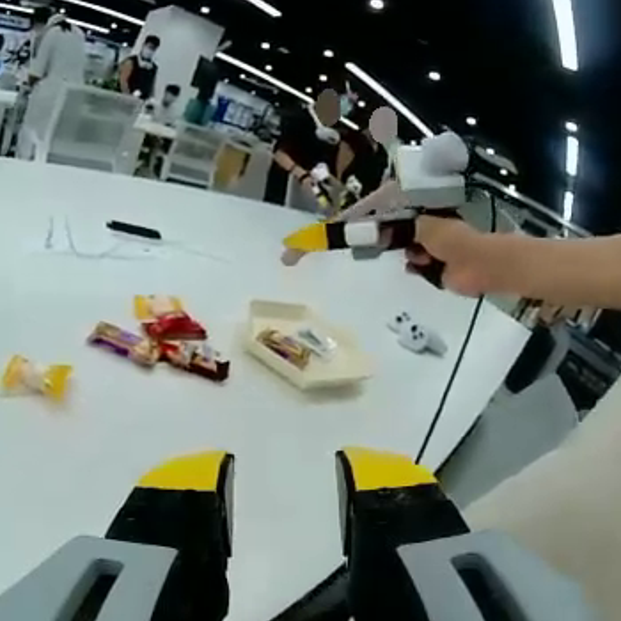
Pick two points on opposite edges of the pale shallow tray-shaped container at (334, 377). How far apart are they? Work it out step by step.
True span: about 20.3 cm
Edge pixels: (249, 312), (358, 382)
Span in the image = sqrt((358 - 249)^2 + (382 - 312)^2) = 130 px
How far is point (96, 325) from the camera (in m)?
0.422
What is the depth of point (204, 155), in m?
3.215
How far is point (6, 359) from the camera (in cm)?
30.4
